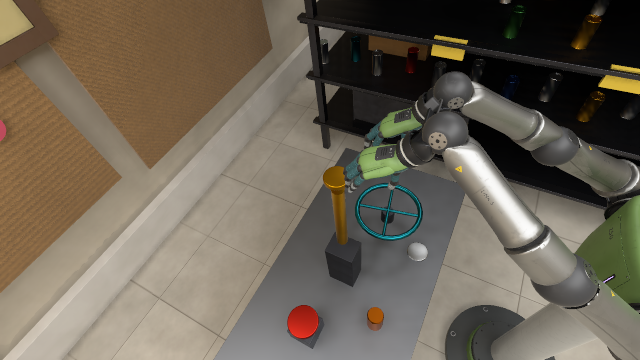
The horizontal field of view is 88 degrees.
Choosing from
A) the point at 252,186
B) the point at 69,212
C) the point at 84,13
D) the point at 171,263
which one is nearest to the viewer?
the point at 84,13

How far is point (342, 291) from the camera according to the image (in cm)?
124.5

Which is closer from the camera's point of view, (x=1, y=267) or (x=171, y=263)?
(x=1, y=267)

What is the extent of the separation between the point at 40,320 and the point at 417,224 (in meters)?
2.118

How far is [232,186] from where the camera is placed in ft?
8.719

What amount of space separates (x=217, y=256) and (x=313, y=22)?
163.7 centimetres

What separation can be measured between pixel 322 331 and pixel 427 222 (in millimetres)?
608

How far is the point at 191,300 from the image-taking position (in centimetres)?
212.2

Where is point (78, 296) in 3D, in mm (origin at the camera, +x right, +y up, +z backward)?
(-1417, -684, -1939)

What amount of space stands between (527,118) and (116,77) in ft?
5.879

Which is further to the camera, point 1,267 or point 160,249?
point 160,249

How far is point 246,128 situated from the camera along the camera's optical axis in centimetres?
286.3

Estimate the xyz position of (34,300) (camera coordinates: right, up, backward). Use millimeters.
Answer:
(-1589, -671, -1839)

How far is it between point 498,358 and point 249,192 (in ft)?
6.232

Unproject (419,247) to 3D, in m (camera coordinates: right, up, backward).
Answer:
(0.395, -0.268, -1.311)

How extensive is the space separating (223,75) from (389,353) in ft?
6.599

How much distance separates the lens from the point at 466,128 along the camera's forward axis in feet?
1.764

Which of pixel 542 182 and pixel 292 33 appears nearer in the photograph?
pixel 542 182

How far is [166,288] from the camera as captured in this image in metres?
2.188

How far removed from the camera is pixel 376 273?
4.180 ft

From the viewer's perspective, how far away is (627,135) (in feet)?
5.606

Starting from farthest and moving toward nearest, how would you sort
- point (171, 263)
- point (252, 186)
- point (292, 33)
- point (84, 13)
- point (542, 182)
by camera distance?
point (292, 33) → point (252, 186) → point (171, 263) → point (542, 182) → point (84, 13)

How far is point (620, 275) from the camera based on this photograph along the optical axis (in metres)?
0.763
